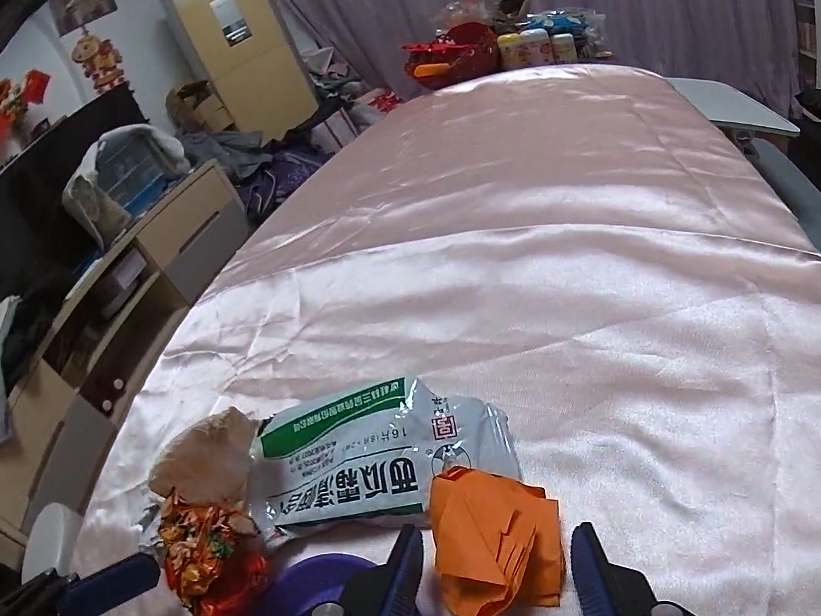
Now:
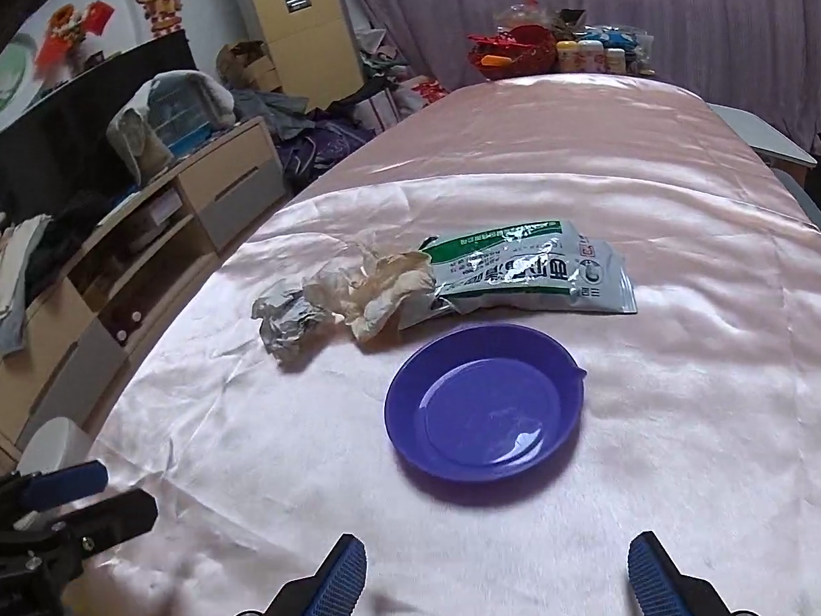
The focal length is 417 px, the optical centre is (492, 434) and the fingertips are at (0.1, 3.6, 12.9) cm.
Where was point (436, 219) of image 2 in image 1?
[323, 328]
